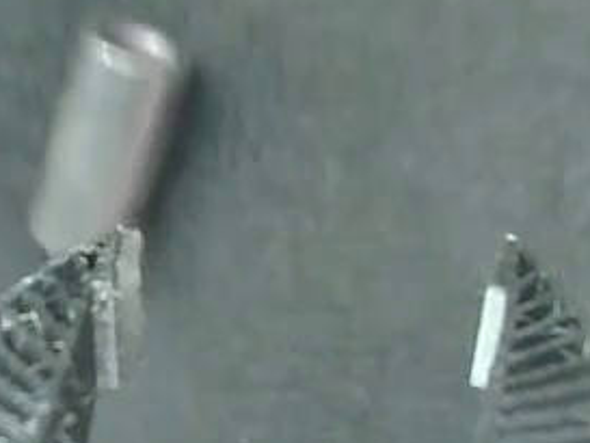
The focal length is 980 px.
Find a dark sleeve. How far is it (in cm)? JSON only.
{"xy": [102, 135], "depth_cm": 18.7}
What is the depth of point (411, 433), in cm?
18.6
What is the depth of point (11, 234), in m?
0.209
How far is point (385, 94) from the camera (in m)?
0.165
